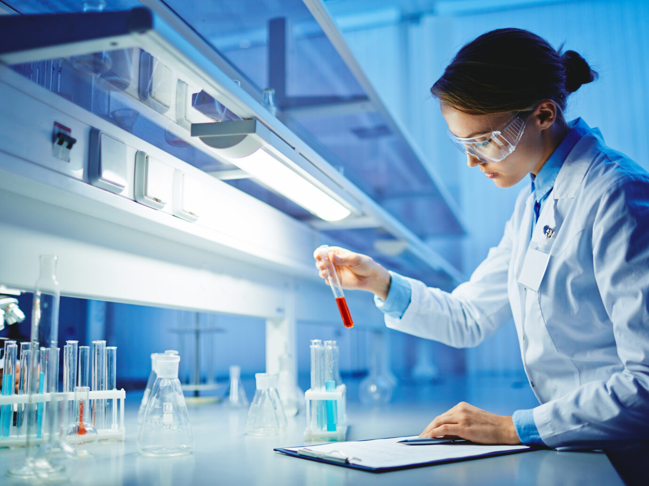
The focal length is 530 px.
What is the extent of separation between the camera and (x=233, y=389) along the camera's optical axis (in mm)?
2080

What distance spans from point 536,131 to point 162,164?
0.86 meters

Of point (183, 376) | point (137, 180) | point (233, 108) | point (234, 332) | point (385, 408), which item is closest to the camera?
point (233, 108)

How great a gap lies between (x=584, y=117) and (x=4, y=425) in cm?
416

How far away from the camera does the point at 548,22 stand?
412 cm

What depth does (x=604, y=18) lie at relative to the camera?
4047 mm

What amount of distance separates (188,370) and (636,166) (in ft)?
8.46

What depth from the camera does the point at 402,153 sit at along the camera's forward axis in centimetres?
221

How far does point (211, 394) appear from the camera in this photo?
2.62 metres

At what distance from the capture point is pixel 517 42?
115 centimetres

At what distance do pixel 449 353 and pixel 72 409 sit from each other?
3986 mm

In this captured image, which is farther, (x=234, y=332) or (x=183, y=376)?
(x=234, y=332)

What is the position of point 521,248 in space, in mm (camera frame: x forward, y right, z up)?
(1347, 501, -14)

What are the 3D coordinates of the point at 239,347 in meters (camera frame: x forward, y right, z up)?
(3.89, -0.63, -0.77)

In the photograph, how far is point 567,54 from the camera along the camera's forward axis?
1250 millimetres

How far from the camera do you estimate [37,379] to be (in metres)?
0.79

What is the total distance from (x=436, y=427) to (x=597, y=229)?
0.51 meters

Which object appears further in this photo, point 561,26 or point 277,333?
point 561,26

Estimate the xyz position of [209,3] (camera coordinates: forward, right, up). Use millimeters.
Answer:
(1126, -244, 509)

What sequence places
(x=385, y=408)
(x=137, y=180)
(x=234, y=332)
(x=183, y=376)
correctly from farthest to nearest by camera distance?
1. (x=234, y=332)
2. (x=183, y=376)
3. (x=385, y=408)
4. (x=137, y=180)

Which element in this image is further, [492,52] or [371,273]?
[371,273]

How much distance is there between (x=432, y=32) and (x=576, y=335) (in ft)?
13.0

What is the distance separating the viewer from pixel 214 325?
2.98 meters
